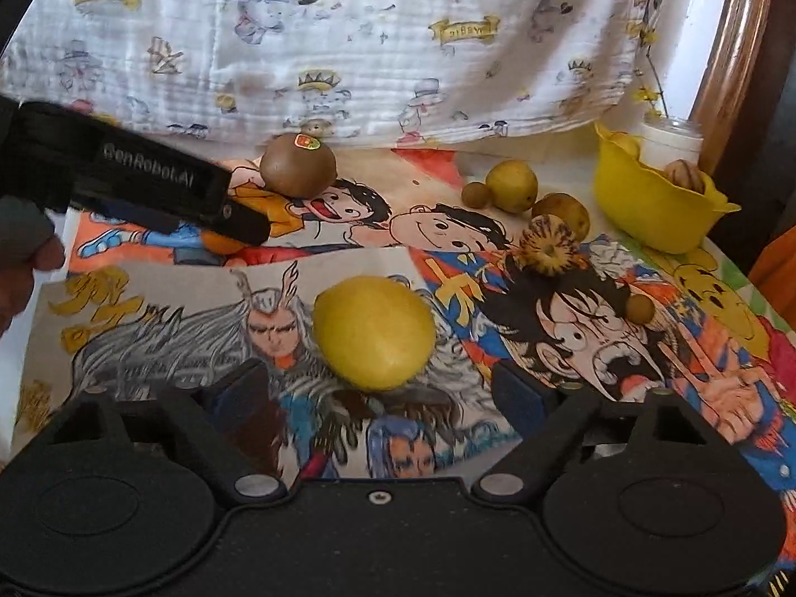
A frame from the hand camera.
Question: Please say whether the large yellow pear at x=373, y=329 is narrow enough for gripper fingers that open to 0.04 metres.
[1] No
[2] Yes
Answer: 1

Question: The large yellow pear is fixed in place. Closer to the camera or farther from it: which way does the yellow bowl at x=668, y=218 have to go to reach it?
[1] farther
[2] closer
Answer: 2

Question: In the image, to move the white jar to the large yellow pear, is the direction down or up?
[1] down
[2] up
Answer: 1

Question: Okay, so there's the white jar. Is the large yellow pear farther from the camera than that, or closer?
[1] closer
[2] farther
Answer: 1

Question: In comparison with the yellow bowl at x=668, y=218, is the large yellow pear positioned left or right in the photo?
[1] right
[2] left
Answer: 2

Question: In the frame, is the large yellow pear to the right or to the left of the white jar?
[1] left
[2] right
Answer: 1

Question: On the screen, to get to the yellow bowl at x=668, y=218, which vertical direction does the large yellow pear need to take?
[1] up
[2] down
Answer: 1

